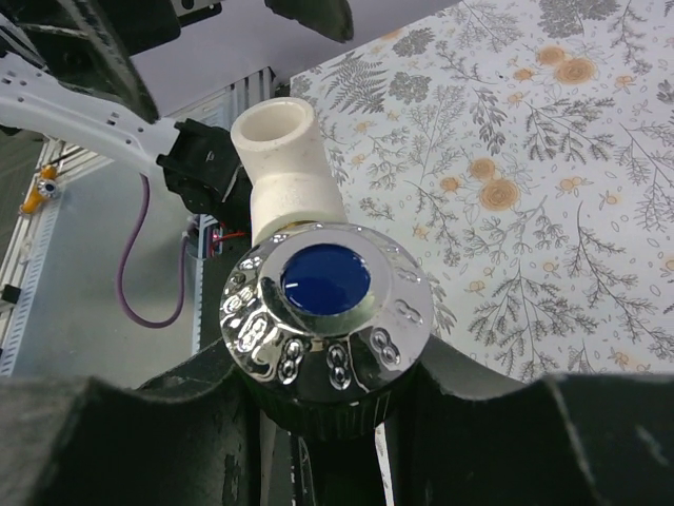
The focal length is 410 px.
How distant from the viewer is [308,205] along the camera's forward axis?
0.472 feet

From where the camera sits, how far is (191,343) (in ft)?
1.678

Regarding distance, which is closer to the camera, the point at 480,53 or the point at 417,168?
the point at 417,168

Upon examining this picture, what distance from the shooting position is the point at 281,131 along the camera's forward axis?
172 millimetres

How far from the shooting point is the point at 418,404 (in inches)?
3.10

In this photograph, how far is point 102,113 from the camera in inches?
16.89

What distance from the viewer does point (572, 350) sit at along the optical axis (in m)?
0.347

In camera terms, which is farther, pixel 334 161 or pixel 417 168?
pixel 334 161

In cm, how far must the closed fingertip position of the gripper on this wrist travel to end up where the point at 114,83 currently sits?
11.4

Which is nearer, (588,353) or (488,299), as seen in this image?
(588,353)

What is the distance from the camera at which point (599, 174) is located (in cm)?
40.6

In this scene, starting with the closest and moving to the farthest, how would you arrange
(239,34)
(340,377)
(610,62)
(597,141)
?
(340,377) → (597,141) → (610,62) → (239,34)

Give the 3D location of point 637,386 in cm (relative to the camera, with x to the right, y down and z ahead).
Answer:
(2.5, 1.1, 3.4)

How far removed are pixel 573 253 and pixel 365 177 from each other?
0.250 metres

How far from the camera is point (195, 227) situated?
1.988 feet

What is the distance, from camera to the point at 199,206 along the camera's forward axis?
1.563 feet

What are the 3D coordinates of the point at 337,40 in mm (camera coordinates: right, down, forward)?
(1, -88, 168)

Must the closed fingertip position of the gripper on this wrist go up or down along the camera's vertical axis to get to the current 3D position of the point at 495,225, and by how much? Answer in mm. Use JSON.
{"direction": "up", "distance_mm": 48}

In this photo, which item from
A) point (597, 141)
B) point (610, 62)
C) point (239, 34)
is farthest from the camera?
point (239, 34)

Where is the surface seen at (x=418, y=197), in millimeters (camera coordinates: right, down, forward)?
(96, -66, 477)

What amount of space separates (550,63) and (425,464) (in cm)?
55.0

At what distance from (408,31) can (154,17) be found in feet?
1.736

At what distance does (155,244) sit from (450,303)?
448 millimetres

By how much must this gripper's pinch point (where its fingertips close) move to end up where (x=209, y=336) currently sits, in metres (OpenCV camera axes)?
(-0.151, 0.082, 0.349)

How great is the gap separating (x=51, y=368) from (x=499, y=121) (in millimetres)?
691

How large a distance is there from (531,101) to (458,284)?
241 millimetres

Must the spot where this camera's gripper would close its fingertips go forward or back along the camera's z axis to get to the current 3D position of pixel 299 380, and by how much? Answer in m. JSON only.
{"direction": "back", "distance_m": 0.068}
